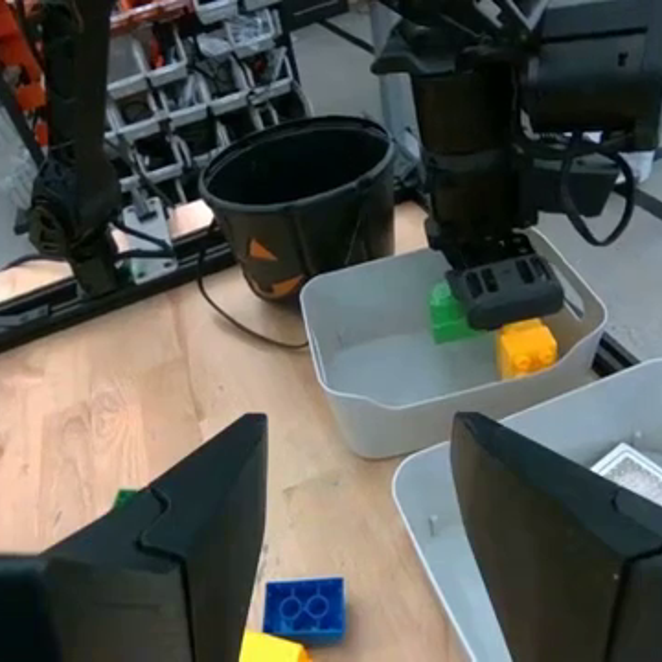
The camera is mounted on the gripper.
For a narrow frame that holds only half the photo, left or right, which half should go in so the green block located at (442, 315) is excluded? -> left
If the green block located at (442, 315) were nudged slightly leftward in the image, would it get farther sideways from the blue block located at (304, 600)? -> no
